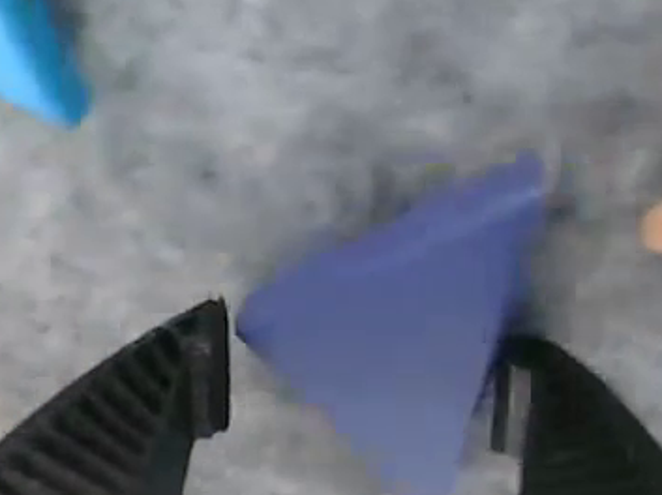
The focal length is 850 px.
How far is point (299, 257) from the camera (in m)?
0.12
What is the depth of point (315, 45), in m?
0.10
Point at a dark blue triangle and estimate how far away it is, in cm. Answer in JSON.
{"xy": [407, 308], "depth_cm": 11.4}
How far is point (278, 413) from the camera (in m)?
0.14
